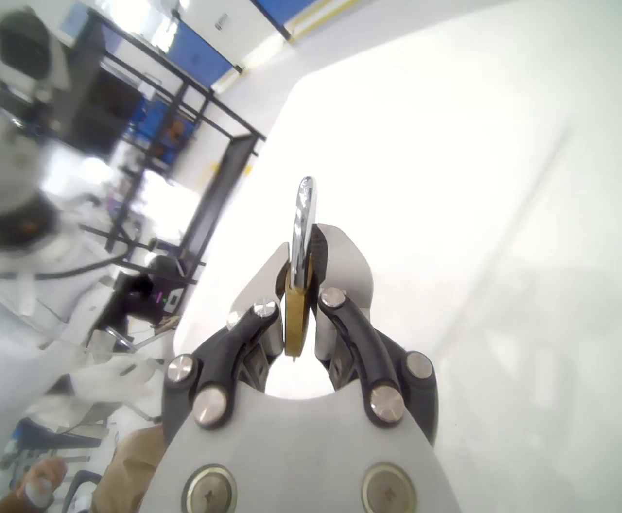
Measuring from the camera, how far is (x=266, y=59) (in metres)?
2.937

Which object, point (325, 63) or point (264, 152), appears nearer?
point (264, 152)

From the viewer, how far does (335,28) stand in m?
1.853

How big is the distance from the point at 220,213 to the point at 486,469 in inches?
43.33

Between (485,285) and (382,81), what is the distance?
0.260 meters

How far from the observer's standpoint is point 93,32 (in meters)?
0.744

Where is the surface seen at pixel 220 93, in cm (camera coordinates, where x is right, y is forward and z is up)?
(-146.4, 402.1, 272.0)

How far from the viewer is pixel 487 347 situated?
0.129m

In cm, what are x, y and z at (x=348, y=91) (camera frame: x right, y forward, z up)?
(6.3, 31.8, 21.7)

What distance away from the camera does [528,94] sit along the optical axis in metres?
0.151

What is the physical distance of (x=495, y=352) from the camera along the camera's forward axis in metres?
0.125

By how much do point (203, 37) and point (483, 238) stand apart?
4171mm

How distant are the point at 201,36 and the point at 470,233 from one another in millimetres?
4201

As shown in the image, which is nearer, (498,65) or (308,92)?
(498,65)

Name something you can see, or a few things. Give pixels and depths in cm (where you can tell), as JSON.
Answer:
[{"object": "brass padlock", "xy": [295, 316], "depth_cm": 9.5}, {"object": "silver shackle", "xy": [303, 213]}]

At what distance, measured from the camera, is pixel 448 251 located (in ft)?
0.531

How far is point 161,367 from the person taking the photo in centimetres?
136.9

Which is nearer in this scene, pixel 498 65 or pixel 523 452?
pixel 523 452
